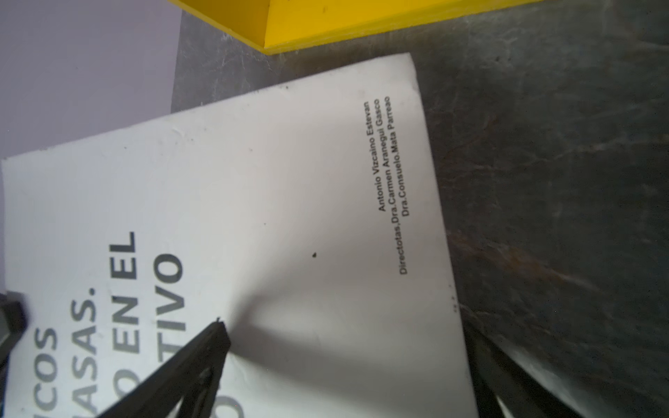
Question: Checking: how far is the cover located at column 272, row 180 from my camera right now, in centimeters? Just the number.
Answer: 9.3

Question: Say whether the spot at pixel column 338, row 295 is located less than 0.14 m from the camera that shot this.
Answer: Yes.

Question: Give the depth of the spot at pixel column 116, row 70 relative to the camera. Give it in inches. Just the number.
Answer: 16.3

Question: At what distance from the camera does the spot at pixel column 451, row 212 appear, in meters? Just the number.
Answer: 0.121

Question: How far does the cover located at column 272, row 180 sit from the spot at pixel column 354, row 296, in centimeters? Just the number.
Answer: 5.2

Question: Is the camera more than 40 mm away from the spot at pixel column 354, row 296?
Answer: Yes.

